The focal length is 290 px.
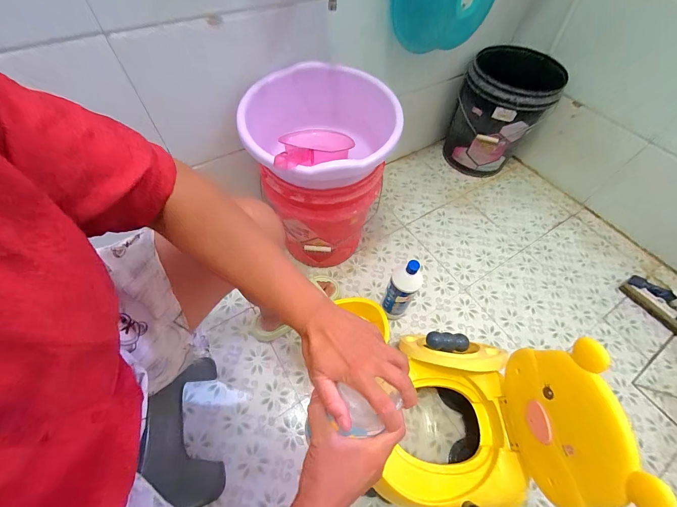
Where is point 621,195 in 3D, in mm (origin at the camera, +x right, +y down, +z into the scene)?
(1057, -218, 1069)

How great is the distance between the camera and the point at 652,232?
1.04 meters

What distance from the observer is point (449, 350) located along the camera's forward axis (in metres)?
0.60

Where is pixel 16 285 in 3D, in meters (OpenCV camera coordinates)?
(-0.199, 0.020, 0.177)

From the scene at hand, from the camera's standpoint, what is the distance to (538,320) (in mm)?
886

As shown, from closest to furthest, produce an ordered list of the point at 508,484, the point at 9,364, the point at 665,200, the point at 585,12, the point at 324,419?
1. the point at 9,364
2. the point at 324,419
3. the point at 508,484
4. the point at 585,12
5. the point at 665,200

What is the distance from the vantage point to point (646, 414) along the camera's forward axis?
0.77 metres

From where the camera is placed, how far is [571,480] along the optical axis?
1.365 feet

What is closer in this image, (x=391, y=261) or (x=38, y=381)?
(x=38, y=381)

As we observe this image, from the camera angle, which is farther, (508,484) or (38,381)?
(508,484)

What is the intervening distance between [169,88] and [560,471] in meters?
1.16

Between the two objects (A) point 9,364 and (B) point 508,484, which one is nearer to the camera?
(A) point 9,364

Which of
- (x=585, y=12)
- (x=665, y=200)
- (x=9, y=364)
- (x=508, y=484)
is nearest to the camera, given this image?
(x=9, y=364)

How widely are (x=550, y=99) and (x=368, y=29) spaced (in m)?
0.62

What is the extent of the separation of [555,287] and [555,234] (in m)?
0.23

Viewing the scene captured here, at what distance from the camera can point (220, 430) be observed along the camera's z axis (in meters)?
0.70

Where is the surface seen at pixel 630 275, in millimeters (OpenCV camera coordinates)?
(1007, 76, 987)

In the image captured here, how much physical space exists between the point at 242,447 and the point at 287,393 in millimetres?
151

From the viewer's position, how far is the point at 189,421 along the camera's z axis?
0.71 m

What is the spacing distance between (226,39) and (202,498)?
1.01 metres

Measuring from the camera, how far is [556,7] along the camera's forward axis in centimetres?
91.0

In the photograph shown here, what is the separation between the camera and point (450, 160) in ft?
4.07

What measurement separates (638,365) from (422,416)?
671 mm
